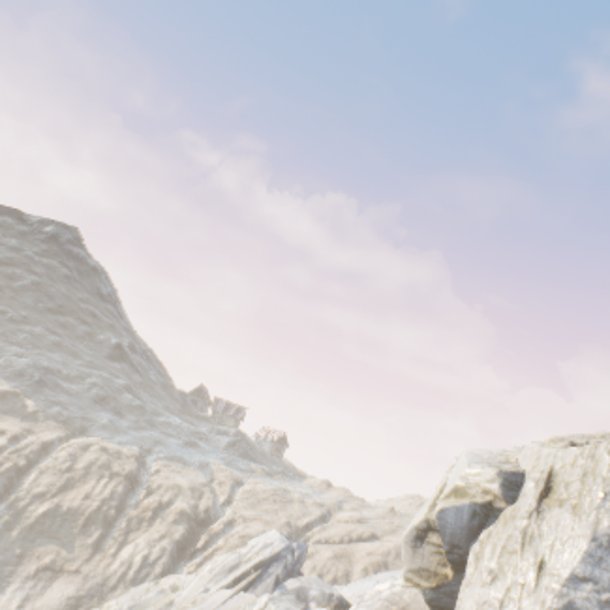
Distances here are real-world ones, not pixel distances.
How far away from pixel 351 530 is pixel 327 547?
21.0 ft

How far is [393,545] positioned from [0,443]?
125 feet

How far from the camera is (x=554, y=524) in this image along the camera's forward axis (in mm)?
27527

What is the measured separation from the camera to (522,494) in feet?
103

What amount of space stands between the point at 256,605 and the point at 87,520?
2198 cm

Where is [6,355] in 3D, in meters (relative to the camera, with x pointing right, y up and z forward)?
(-39.72, -6.34, 80.60)

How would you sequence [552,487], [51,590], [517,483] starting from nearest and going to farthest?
[552,487] < [517,483] < [51,590]

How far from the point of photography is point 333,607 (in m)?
38.2

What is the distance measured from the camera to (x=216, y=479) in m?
71.6

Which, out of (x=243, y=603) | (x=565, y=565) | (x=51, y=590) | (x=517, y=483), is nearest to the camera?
(x=565, y=565)

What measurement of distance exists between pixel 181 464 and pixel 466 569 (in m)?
45.7

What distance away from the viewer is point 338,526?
64.9 meters

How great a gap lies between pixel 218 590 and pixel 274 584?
4.12 m

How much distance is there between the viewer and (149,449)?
74.4m

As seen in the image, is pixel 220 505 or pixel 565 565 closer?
pixel 565 565

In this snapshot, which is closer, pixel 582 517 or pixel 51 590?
pixel 582 517

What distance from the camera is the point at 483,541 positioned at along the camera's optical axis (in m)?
32.0

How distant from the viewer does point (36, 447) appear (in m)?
59.9

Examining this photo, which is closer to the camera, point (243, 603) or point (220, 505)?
point (243, 603)

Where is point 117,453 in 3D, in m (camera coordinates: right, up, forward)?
(-19.74, -15.18, 64.80)

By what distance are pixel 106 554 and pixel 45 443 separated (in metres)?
16.7

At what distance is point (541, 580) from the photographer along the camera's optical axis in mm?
26114

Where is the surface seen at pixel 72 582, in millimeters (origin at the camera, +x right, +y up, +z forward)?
(-17009, -19936, 46003)
